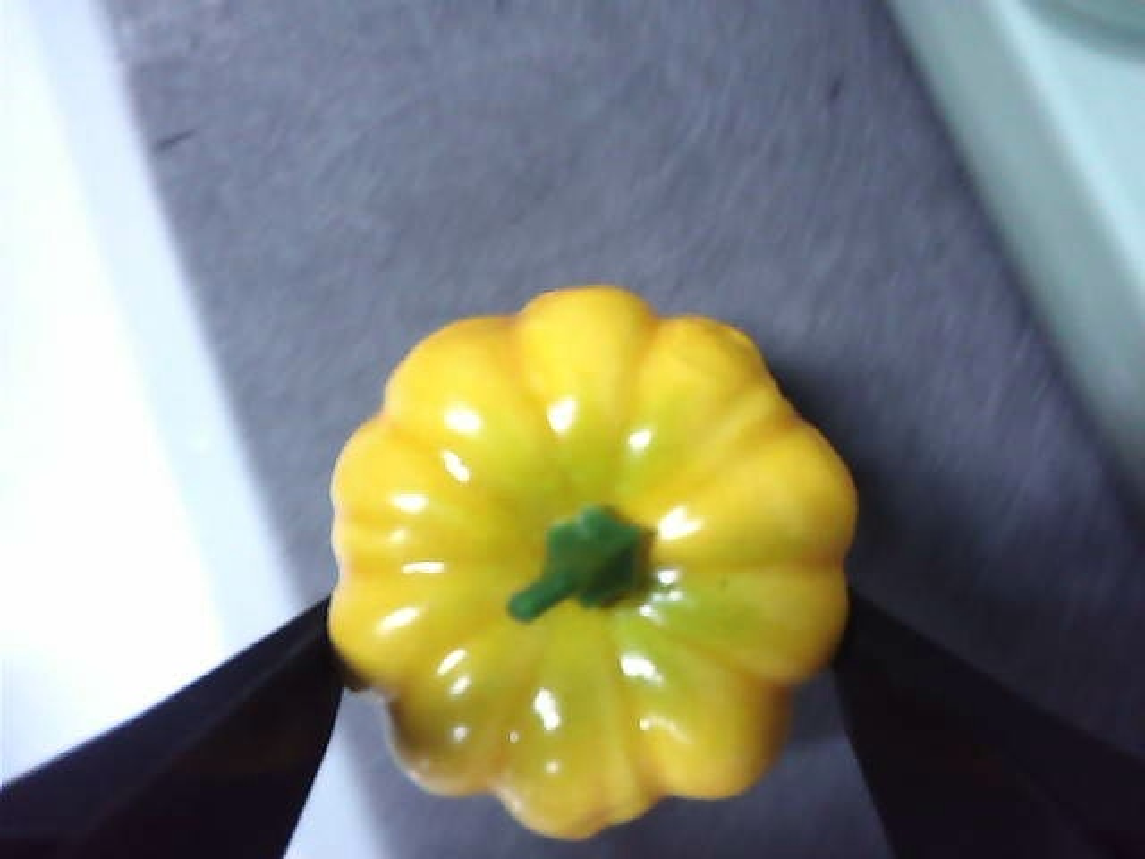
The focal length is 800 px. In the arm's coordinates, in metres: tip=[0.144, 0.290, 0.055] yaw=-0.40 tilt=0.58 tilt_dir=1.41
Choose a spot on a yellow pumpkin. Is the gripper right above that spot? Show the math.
Yellow pumpkin: pixel (591, 537)
Where the gripper would land: (593, 620)
Gap right in the picture ≈ 0.004 m
Gap up in the picture ≈ 0.010 m
Picture right, in the arm's axes = (cos(yaw), sin(yaw)) = (cos(-0.40), sin(-0.40)) = (0.921, -0.389)
Picture up, in the arm's axes = (-sin(yaw), cos(yaw)) = (0.389, 0.921)
Move = gap right · picture right + gap up · picture up = 0.004 · (0.921, -0.389) + 0.010 · (0.389, 0.921) = (0.008, 0.008) m
New position = tip + move = (0.144, 0.290) + (0.008, 0.008) = (0.152, 0.298) m
Distance to move = √(0.008² + 0.008²) = 0.011 m
Lined up (within 0.02 m)? 0.011 < 0.02, so yes
